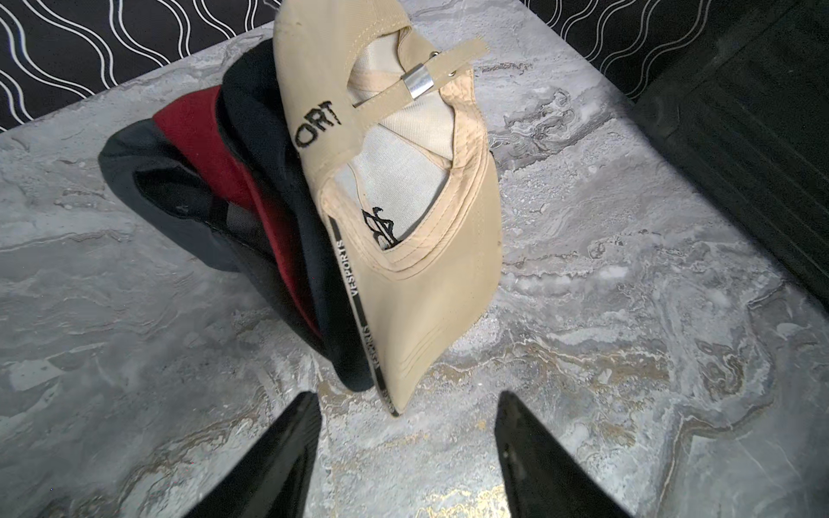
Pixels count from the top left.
required lateral move for the tan cap located at (430, 278): Right.
gripper advance to level with the tan cap located at (430, 278): 0.116 metres.
